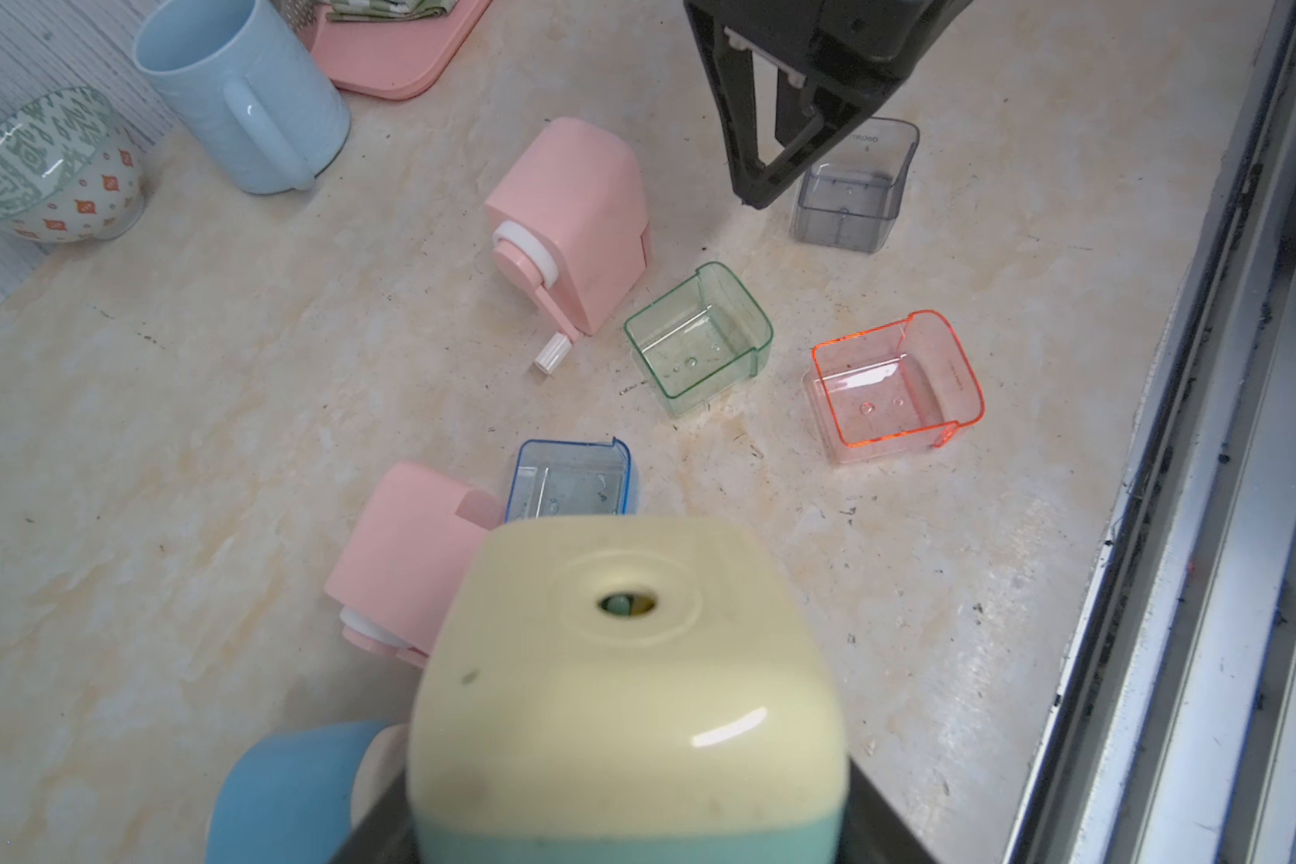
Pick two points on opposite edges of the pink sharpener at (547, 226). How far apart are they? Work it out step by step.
Physical size ≈ 8.3 cm
Edge pixels: (497, 185), (626, 292)
Size in pixels = √((626 − 497)² + (292 − 185)²) = 168 px
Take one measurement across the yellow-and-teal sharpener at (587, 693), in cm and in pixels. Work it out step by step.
Physical size ≈ 4.8 cm
Edge pixels: (418, 693), (836, 693)
Size in pixels = 836 − 418 = 418 px
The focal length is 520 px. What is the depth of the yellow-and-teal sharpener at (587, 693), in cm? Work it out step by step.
Depth = focal length × physical size ÷ size in pixels = 520 × 4.8 ÷ 418 = 6.0 cm
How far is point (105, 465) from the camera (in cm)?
31.3
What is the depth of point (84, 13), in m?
0.38
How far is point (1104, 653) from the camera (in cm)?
20.7
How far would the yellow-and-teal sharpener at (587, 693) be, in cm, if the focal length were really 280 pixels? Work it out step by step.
Depth = focal length × physical size ÷ size in pixels = 280 × 4.8 ÷ 418 = 3.2 cm
